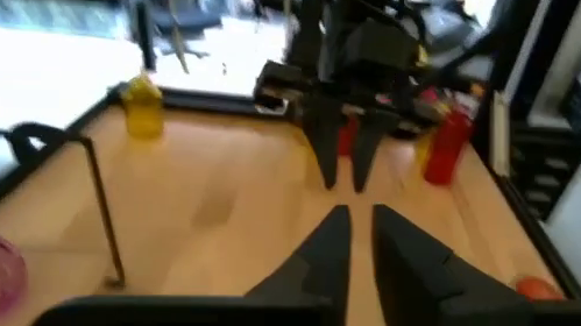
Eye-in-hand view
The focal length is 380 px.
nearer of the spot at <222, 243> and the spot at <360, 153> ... The spot at <360, 153>.
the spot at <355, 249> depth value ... 482 millimetres.
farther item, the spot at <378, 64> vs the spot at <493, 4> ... The spot at <493, 4>.
